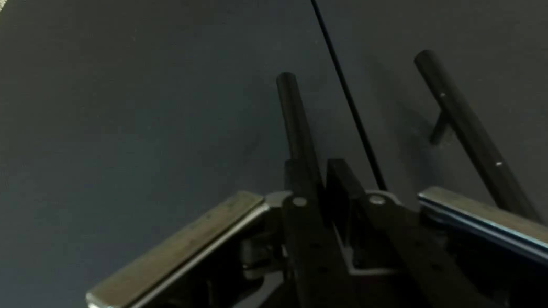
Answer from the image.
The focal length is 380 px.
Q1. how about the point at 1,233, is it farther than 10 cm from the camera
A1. Yes.

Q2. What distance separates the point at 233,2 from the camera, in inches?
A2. The depth is 14.2 in.

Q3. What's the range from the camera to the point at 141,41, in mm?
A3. The point at 141,41 sits about 337 mm away.

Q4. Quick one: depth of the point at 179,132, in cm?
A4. Maybe 25.9 cm.

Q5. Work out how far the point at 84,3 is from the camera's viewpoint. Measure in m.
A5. Looks like 0.394 m.

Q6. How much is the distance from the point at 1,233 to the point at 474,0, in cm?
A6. Approximately 37.5 cm.

